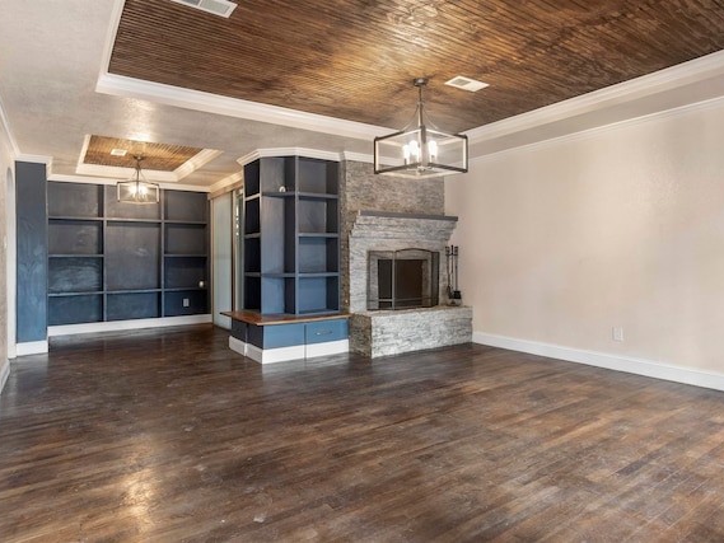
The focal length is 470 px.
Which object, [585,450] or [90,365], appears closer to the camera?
[585,450]

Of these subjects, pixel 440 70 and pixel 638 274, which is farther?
pixel 638 274

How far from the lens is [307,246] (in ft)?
20.6

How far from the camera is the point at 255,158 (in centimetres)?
608

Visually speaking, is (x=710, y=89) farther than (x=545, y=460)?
Yes

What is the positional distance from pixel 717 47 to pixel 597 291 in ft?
8.42

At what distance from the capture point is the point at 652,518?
221 centimetres

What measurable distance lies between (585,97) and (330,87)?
240 cm

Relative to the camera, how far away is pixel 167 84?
4010 mm

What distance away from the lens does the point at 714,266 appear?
170 inches

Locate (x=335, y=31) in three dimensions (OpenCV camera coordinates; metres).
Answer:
(-0.18, -1.60, 3.16)

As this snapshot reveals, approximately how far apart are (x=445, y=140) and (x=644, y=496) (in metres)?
3.04

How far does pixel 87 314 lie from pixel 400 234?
5385 millimetres

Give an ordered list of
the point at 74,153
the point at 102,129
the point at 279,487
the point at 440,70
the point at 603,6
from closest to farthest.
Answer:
1. the point at 279,487
2. the point at 603,6
3. the point at 440,70
4. the point at 102,129
5. the point at 74,153

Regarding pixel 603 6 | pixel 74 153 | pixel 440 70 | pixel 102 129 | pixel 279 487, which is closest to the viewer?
pixel 279 487

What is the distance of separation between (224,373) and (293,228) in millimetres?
2061

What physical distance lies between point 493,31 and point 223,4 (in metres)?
1.76

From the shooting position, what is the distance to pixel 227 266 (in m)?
8.19

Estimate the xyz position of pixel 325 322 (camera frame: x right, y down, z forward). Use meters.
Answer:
(-0.46, 0.64, 5.92)

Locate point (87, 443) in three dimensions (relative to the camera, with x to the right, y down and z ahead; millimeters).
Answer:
(-1807, 1128, 3085)

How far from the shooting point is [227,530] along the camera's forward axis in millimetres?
2082

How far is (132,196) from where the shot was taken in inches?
288

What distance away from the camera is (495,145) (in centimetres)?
583
